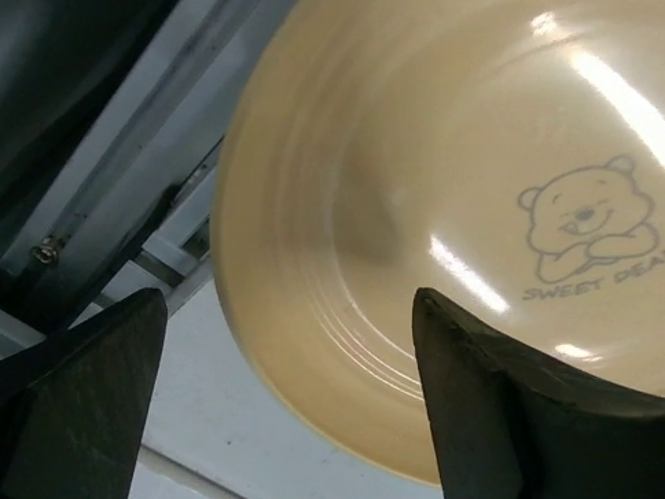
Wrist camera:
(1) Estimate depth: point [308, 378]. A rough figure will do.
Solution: 0.17 m
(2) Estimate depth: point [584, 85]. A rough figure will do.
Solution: 0.13 m
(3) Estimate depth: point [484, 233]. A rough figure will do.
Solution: 0.16 m
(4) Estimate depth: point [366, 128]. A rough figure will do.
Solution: 0.13 m
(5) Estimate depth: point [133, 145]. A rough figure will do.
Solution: 0.18 m
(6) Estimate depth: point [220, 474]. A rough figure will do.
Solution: 0.25 m
